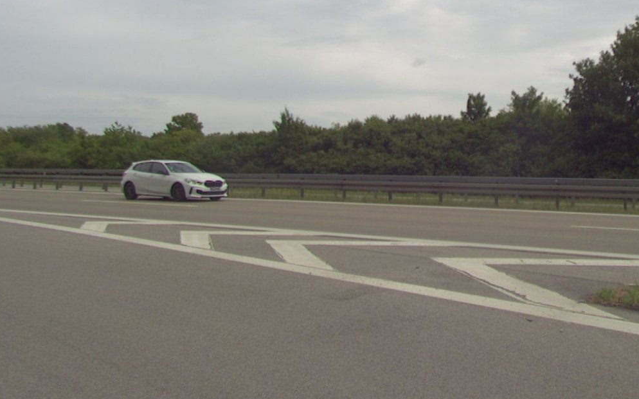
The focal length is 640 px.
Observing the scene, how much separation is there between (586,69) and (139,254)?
33755 mm

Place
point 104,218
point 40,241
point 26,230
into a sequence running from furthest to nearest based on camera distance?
point 104,218
point 26,230
point 40,241

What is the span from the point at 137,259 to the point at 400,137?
37.6m

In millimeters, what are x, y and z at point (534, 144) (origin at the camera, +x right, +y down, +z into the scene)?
(14410, -3537, 41316)

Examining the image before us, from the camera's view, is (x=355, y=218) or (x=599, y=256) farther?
(x=355, y=218)

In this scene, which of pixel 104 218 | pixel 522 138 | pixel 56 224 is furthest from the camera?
pixel 522 138

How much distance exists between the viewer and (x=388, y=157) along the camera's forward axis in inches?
1824

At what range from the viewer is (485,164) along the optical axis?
1581 inches

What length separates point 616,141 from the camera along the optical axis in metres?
37.6

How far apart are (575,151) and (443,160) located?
8625 mm

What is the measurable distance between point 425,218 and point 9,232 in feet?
29.6

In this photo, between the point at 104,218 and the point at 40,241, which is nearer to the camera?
the point at 40,241

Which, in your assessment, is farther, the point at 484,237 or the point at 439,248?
the point at 484,237

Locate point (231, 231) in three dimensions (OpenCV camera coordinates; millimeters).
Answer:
(-1723, 615, 13525)

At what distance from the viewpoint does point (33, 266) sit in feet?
31.9

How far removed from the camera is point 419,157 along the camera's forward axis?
43524mm

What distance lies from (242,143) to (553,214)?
40379mm

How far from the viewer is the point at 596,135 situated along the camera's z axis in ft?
132

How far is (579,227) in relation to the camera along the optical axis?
13129 mm

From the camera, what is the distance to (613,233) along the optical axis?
11.9 metres

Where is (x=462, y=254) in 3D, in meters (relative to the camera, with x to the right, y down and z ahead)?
(2.15, 0.81, 9.48)

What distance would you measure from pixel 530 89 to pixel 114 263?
37.4m

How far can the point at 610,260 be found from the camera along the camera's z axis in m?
8.57
